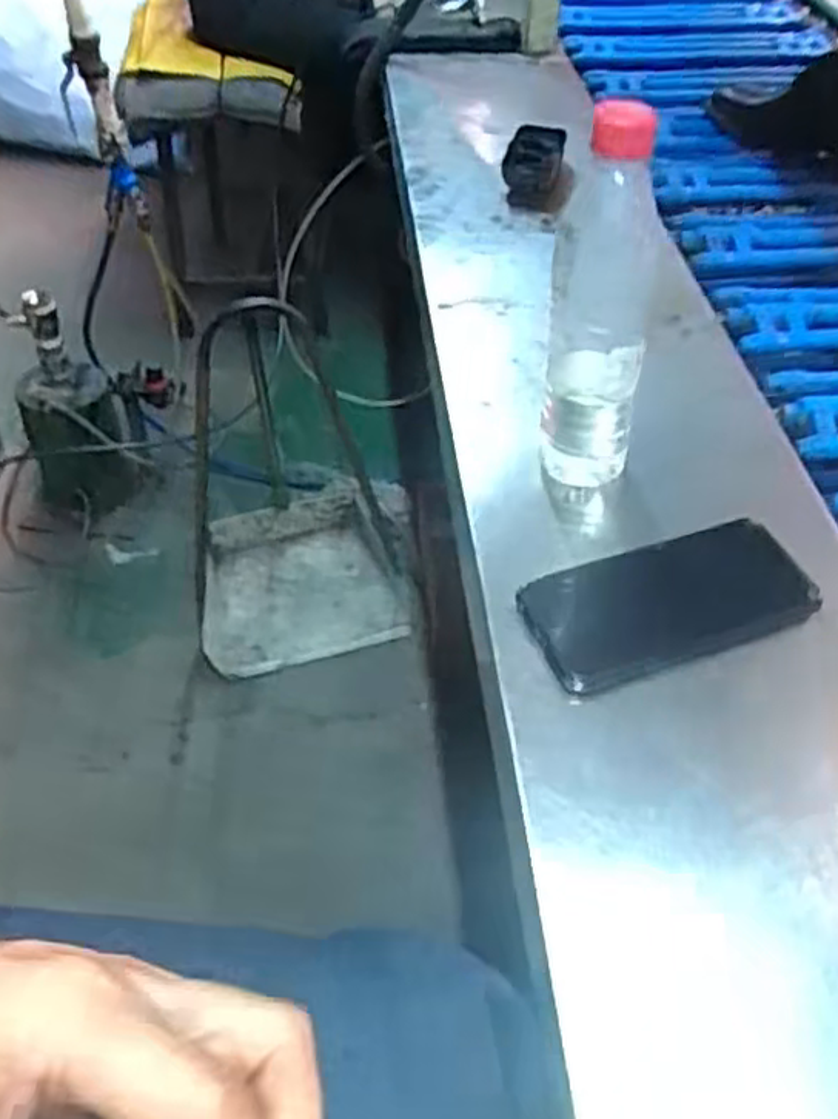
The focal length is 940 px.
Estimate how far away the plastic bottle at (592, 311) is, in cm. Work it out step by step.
Edges: (626, 98), (584, 524)
Real span across the line of sight: about 26.0 cm
Apparent span = sqrt((626 - 584)^2 + (524 - 98)^2) = 428 px
Depth = focal length * real span / apparent span = 940 * 26.0 / 428 = 57.1 cm
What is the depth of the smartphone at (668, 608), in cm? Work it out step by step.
Edges: (538, 648), (795, 561)
Real span across the line of sight: about 15.8 cm
Apparent span = sqrt((795 - 538)^2 + (648 - 561)^2) = 271 px
Depth = focal length * real span / apparent span = 940 * 15.8 / 271 = 54.8 cm
